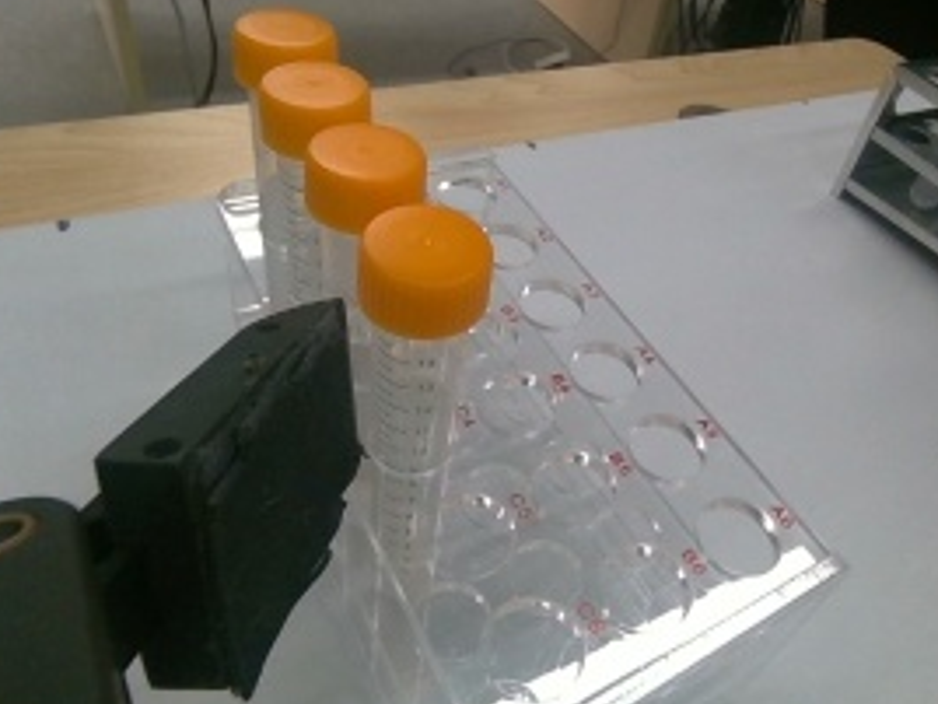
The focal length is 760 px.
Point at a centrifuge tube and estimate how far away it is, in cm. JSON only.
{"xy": [425, 278], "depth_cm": 11.1}
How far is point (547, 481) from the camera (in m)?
0.15
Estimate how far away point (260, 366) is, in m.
0.08
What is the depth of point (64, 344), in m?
0.24
